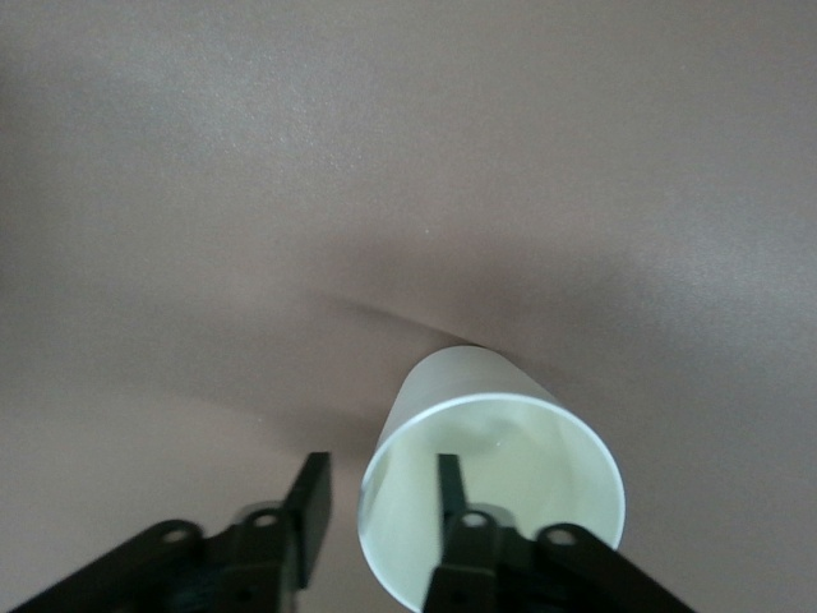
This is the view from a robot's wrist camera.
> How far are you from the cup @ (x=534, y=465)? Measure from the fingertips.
69 mm
